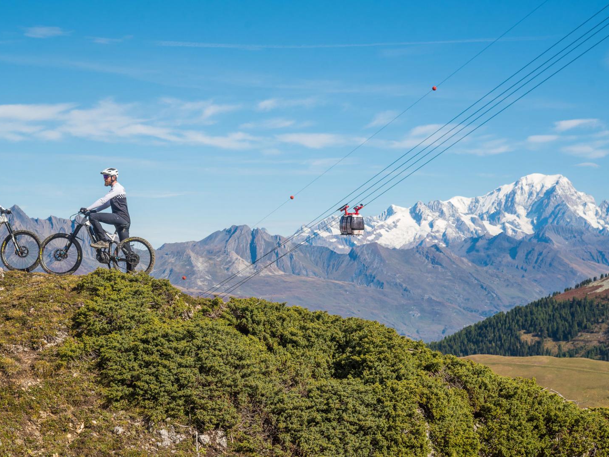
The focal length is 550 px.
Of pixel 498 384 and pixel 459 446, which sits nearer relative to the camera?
pixel 459 446

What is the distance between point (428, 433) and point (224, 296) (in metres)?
13.3

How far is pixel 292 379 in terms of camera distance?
77.9 ft

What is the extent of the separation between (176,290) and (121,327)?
502 cm

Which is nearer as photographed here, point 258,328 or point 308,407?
point 308,407

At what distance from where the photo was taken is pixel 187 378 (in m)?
20.4

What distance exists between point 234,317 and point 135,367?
7951 millimetres

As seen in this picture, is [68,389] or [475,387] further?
[475,387]

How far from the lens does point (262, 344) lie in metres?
26.3

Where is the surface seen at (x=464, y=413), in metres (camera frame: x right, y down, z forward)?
(6.73, 7.84, 23.88)

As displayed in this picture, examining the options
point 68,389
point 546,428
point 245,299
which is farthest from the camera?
point 245,299

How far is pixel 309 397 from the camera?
876 inches

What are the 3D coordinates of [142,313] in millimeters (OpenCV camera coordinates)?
(-7278, 3836, 24485)

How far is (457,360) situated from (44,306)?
20.8m

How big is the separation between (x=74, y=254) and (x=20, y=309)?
454 centimetres

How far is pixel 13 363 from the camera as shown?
798 inches

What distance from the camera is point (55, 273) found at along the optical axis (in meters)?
28.2

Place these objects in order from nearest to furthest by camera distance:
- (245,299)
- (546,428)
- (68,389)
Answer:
(68,389) < (546,428) < (245,299)

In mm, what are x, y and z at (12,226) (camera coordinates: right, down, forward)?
(-15122, -115, 27853)

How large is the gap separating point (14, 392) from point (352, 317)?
19.3 m

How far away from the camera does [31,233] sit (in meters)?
26.6

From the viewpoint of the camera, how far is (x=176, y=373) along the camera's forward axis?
2065 centimetres

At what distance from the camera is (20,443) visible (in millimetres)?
16812
